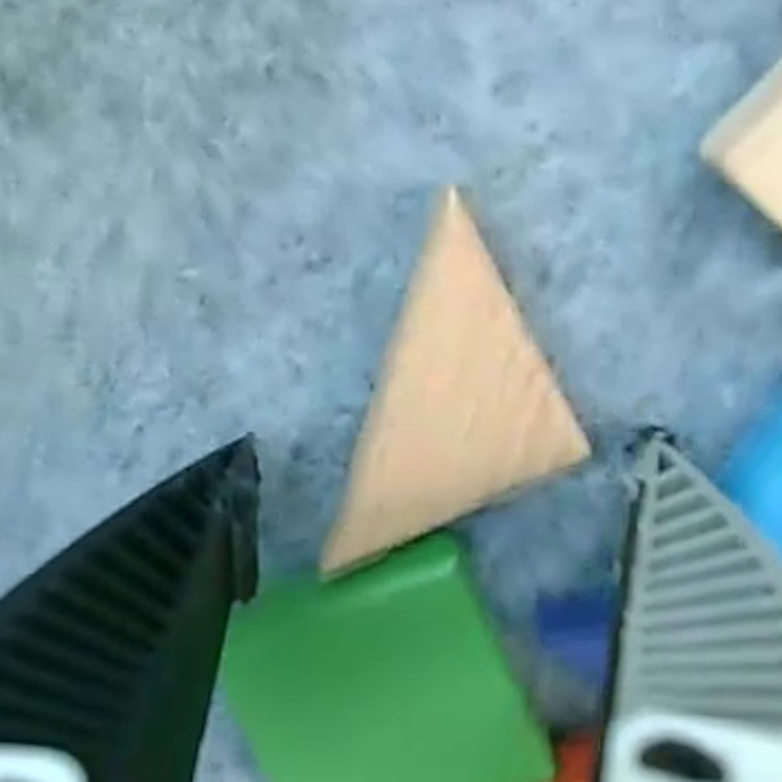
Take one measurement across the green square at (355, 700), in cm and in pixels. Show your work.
Actual span ≈ 3.6 cm
Opposite edges: (244, 735), (508, 653)
Span in the image = √((508 − 244)² + (735 − 653)²) = 276 px
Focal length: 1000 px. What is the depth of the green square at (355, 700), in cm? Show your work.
Distance from the camera = focal length × actual span ÷ span in the image = 1000 × 3.6 ÷ 276 = 13.0 cm
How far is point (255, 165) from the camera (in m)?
0.11
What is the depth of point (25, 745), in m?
0.08
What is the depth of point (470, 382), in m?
0.11
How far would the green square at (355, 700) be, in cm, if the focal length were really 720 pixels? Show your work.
Distance from the camera = focal length × actual span ÷ span in the image = 720 × 3.6 ÷ 276 = 9.4 cm
